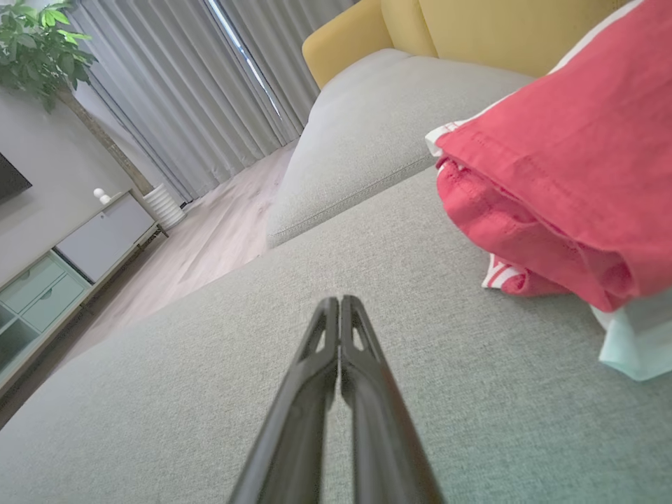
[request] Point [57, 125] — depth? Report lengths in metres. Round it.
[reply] 2.9 m
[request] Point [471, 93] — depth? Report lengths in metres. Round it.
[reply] 0.6 m
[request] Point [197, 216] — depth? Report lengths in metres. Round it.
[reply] 3.1 m
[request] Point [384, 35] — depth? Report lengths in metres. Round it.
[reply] 2.4 m
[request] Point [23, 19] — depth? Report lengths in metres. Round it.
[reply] 2.5 m
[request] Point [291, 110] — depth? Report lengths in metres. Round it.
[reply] 3.5 m
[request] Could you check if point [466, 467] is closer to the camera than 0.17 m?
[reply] yes
